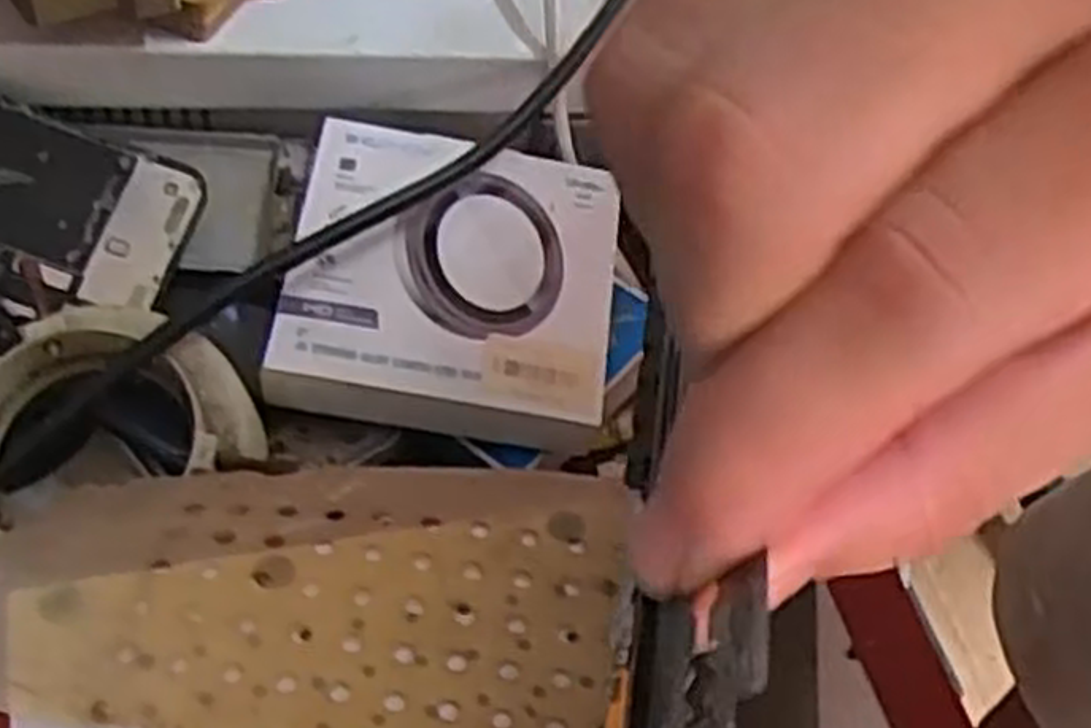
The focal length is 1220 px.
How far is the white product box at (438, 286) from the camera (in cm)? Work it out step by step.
Opposite edges: (283, 279), (610, 335)
Actual size ≈ 10.9 cm
Apparent size = √((610 − 283)² + (335 − 279)²) = 332 px
Distance = focal length × actual size / apparent size = 1220 × 10.9 / 332 = 40.1 cm
